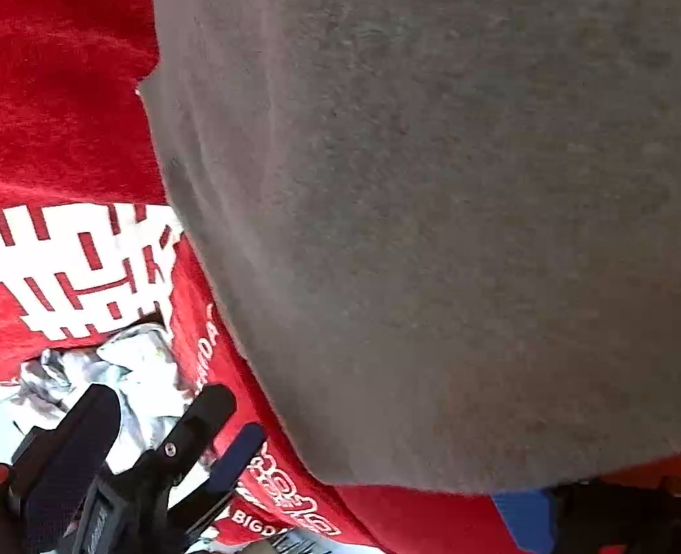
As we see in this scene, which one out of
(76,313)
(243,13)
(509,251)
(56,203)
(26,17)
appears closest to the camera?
(509,251)

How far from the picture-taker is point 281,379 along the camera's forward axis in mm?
189

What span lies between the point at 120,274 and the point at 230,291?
411 millimetres

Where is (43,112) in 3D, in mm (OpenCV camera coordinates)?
(-230, -132, 230)

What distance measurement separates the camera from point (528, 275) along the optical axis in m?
0.076

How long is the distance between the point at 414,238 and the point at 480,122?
0.034m

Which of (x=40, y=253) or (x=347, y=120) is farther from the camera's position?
(x=40, y=253)

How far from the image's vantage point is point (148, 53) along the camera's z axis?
0.782 ft

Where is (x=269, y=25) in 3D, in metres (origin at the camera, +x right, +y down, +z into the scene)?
(-0.019, -0.075, 0.100)

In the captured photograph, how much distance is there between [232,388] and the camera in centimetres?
42.8

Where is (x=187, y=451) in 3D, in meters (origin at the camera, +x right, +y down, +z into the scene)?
(-0.064, 0.076, 0.151)

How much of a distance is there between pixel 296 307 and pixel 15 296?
0.540 meters

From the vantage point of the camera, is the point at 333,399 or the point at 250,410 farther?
the point at 250,410

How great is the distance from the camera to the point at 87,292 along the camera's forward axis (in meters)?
0.518

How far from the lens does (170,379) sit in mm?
666

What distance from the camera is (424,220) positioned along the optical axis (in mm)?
92

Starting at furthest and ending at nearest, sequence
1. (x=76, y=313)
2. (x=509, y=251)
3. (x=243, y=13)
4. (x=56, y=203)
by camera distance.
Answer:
(x=76, y=313), (x=56, y=203), (x=243, y=13), (x=509, y=251)

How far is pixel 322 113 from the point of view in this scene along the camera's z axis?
99 millimetres

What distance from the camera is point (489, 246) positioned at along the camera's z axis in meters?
0.081

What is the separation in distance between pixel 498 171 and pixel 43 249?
0.527 meters

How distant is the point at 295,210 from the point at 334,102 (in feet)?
0.133

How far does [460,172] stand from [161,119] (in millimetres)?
197

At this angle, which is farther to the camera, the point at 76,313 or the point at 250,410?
the point at 76,313
